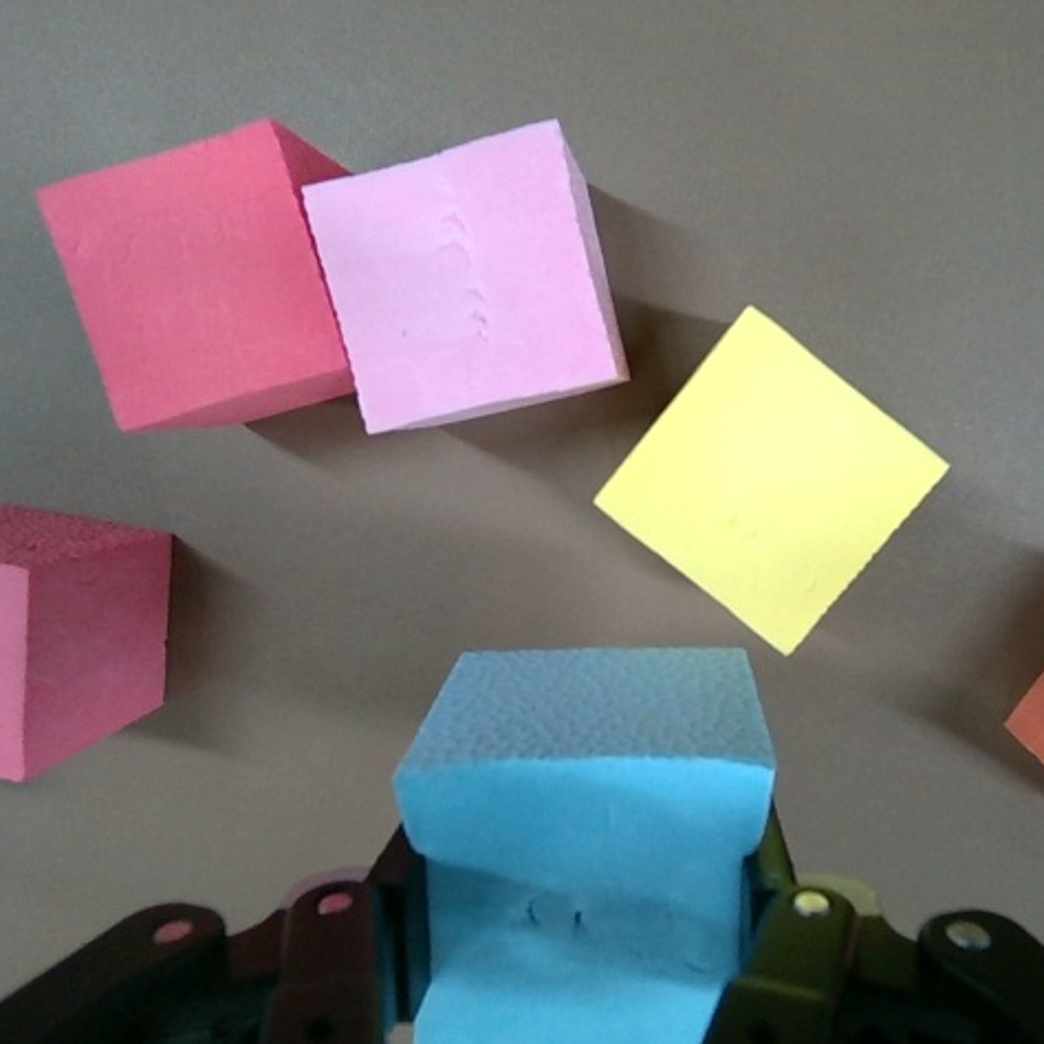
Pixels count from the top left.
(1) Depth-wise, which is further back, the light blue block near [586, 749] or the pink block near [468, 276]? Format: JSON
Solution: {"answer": "pink block"}
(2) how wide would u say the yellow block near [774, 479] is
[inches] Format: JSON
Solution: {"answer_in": 2.4}
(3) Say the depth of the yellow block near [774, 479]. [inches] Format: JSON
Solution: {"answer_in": 8.0}
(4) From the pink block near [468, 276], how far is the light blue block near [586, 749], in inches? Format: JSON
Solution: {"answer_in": 4.8}
